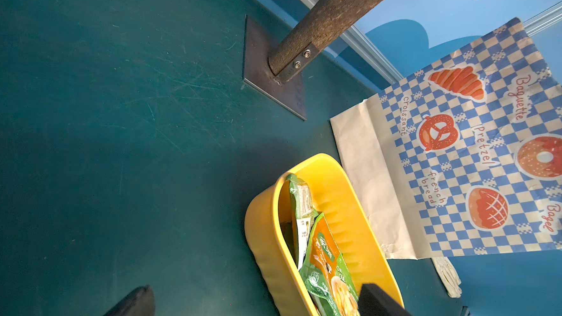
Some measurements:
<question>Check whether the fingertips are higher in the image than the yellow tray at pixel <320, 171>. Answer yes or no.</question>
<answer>No</answer>
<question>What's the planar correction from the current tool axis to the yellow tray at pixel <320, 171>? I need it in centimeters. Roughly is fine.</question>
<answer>Right: 8 cm and down: 4 cm</answer>
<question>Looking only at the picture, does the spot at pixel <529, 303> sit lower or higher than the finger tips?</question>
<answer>Lower</answer>
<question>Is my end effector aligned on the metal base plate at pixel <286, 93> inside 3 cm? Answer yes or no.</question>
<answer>No</answer>
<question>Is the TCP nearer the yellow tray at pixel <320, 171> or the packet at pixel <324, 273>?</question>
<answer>The packet</answer>
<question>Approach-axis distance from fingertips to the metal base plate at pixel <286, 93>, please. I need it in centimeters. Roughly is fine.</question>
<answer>Around 30 cm</answer>
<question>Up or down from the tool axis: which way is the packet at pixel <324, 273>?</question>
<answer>Down</answer>
